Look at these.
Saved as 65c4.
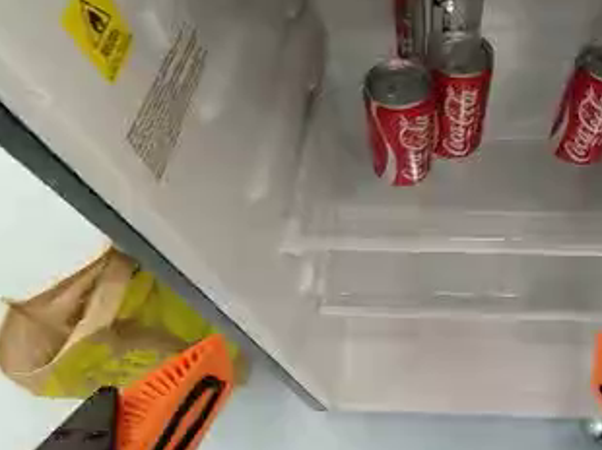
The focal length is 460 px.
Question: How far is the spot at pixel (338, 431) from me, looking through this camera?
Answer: 70.2 cm

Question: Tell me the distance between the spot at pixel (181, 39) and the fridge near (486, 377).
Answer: 63.5 cm

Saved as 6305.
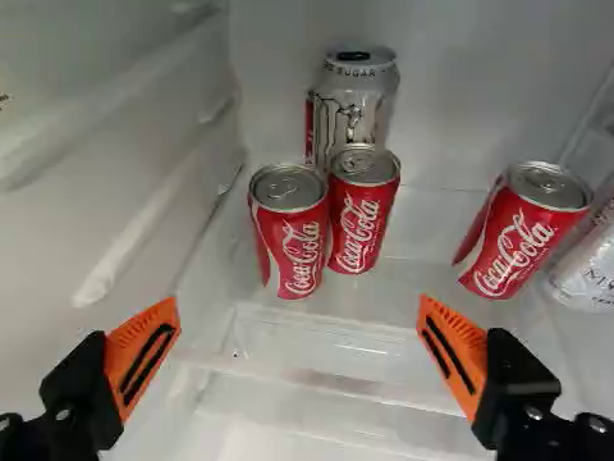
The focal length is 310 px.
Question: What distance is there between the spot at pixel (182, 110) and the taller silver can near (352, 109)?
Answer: 13.6 cm

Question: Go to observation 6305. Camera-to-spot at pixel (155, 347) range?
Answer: 14.9 cm

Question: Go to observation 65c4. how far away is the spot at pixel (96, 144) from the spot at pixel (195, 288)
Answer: 13.3 cm

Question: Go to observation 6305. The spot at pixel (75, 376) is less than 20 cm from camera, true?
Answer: Yes

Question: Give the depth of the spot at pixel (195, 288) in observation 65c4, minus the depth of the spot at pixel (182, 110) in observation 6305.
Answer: 6.9 cm

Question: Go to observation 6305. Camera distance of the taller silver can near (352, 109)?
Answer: 23.5 cm

